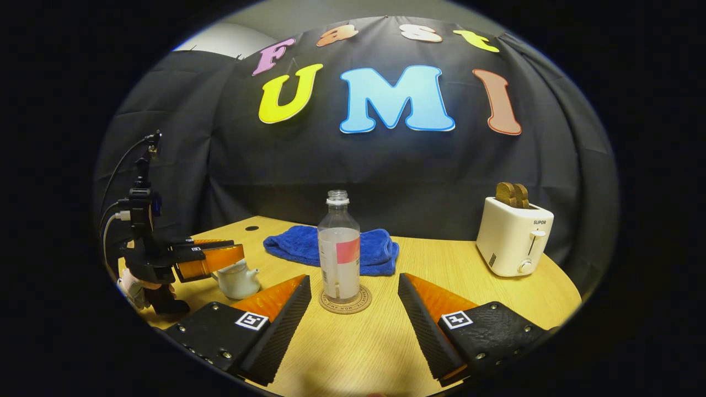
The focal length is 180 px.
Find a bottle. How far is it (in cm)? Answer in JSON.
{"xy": [339, 229], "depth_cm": 21.0}
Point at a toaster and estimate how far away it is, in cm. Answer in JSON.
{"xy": [496, 241], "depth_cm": 27.0}
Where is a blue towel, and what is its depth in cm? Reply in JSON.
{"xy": [293, 246], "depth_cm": 40.6}
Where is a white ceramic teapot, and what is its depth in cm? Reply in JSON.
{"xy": [239, 284], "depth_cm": 20.7}
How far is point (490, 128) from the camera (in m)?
0.34
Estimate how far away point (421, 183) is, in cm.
45.4
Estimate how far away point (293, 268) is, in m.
0.35
